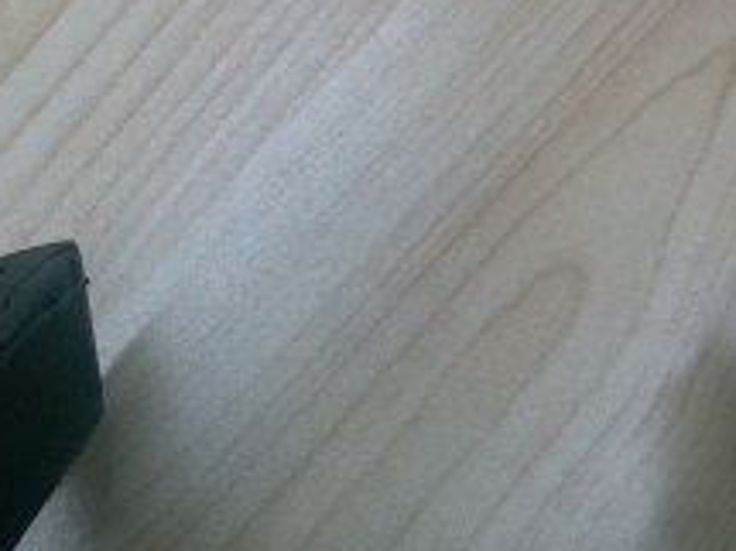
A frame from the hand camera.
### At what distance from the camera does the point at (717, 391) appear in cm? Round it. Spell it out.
Ten centimetres.

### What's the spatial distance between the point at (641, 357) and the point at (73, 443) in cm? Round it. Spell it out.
Seven centimetres.

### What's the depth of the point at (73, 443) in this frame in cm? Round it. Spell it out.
Eight centimetres.

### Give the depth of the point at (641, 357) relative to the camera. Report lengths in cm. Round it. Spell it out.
Ten centimetres.

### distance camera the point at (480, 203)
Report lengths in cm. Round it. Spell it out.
Eleven centimetres.

